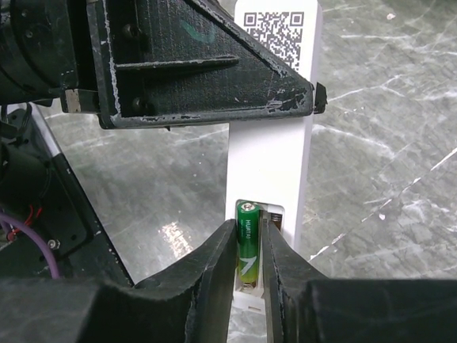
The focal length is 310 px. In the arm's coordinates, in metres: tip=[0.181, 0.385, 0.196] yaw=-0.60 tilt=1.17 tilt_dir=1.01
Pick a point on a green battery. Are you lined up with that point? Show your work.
Green battery: pixel (249, 211)
Going straight down, the gripper lands at: (248, 227)
Error right in the picture: about 0.002 m
Error up in the picture: about 0.006 m
Picture right, in the arm's axes = (cos(yaw), sin(yaw)) = (cos(-0.60), sin(-0.60)) = (0.825, -0.565)
Picture up, in the arm's axes = (-sin(yaw), cos(yaw)) = (0.565, 0.825)
Move = error right * picture right + error up * picture up = 0.002 * (0.825, -0.565) + 0.006 * (0.565, 0.825) = (0.005, 0.004) m
Target = tip + move = (0.181, 0.385) + (0.005, 0.004) = (0.186, 0.389) m
Distance to move = sqrt(0.005^2 + 0.004^2) = 0.006 m
Lined up (within 0.02 m)? 0.006 < 0.02, so yes
